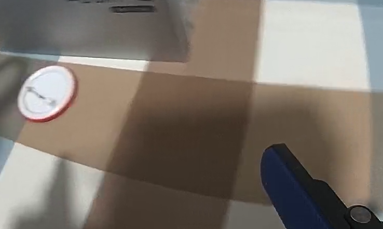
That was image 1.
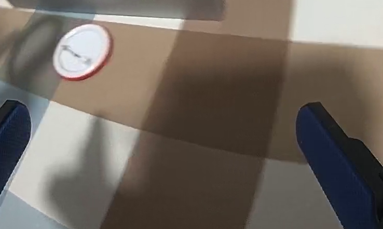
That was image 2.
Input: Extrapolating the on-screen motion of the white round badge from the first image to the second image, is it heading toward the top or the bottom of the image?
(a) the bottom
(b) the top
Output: (b)
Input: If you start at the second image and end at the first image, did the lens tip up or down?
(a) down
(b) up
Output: (b)
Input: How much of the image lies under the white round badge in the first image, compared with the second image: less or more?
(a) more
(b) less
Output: (b)
